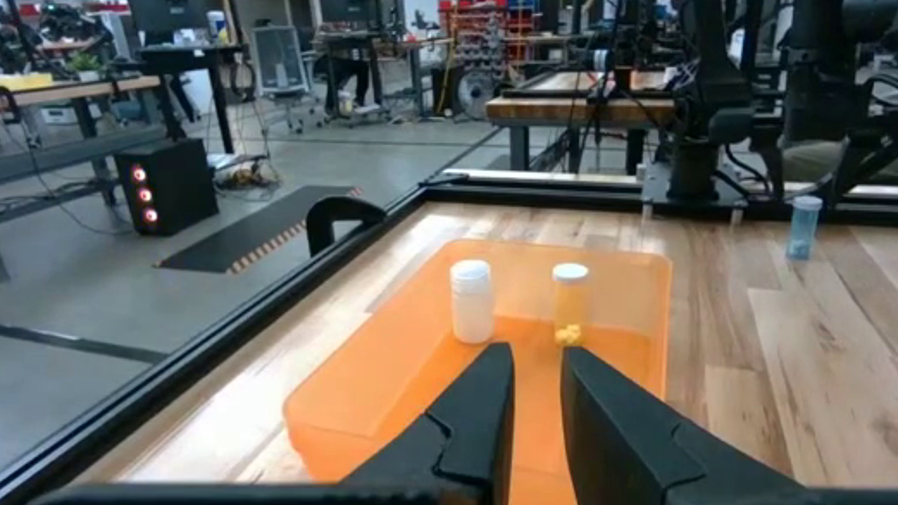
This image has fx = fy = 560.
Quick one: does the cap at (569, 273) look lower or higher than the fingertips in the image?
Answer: The cap at (569, 273) is higher in the image.
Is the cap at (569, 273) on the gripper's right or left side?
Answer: Hmm, right.
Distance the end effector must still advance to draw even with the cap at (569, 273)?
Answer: About 0.308 m, forward only.
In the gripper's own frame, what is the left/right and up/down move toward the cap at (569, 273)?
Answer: It's 0.048 m right and 0.086 m down.
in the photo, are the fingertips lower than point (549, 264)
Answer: Yes.
